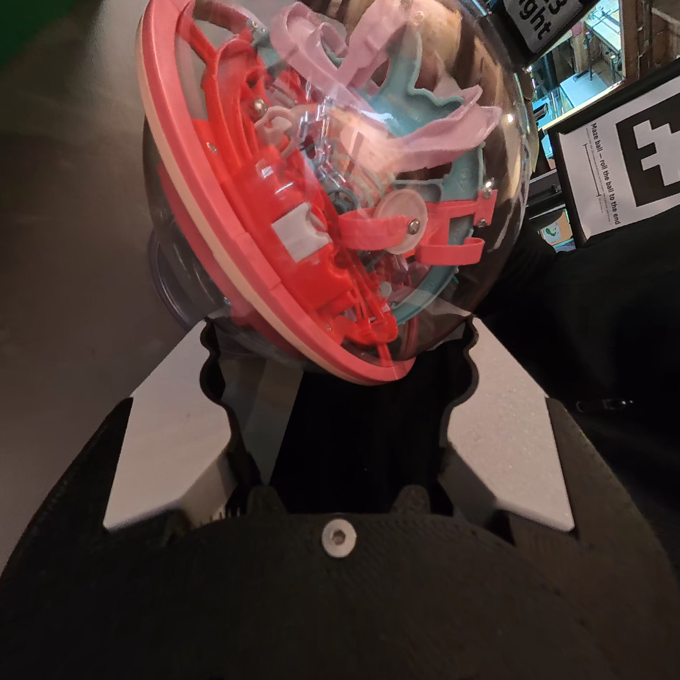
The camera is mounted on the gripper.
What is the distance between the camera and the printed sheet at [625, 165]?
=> 50.0 centimetres
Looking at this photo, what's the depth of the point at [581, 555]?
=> 5.0 centimetres
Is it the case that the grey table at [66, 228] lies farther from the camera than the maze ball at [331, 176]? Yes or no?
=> Yes
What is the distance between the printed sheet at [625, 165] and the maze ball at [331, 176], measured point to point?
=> 70.5 centimetres
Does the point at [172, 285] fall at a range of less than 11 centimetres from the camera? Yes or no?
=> No
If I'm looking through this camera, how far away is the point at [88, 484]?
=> 6.1 centimetres
